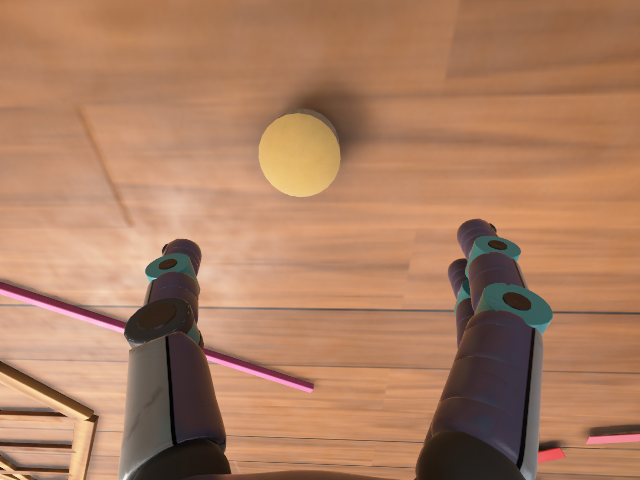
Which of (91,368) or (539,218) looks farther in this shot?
(91,368)

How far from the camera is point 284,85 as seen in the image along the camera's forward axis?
23.4cm

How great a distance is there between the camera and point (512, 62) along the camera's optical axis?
219mm

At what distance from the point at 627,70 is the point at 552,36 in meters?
0.073

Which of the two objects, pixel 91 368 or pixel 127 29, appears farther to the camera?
pixel 91 368

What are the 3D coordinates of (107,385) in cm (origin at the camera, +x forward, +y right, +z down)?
(49.8, -39.7, 27.2)

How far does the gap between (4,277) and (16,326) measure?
0.109m

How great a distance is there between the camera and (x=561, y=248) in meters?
0.308

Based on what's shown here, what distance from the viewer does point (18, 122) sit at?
0.259 meters

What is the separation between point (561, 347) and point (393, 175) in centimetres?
38.3

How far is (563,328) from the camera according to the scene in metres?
0.375

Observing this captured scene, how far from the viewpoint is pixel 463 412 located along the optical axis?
4.6 cm

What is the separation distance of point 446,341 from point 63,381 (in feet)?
2.245

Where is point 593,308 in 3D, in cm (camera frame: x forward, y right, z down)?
(35.3, 36.3, 9.1)

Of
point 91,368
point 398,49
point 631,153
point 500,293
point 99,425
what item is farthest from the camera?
point 99,425

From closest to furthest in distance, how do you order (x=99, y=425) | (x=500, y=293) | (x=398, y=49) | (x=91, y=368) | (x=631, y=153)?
(x=500, y=293), (x=398, y=49), (x=631, y=153), (x=91, y=368), (x=99, y=425)

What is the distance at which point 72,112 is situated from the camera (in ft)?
0.827

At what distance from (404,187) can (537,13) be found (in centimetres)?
16.0

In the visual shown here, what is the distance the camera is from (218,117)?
0.818ft

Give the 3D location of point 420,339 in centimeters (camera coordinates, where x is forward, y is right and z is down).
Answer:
(39.8, 15.0, 14.9)

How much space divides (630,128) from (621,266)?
6.78 inches

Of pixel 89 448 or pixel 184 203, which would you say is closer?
pixel 184 203

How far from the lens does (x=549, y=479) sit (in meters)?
0.638
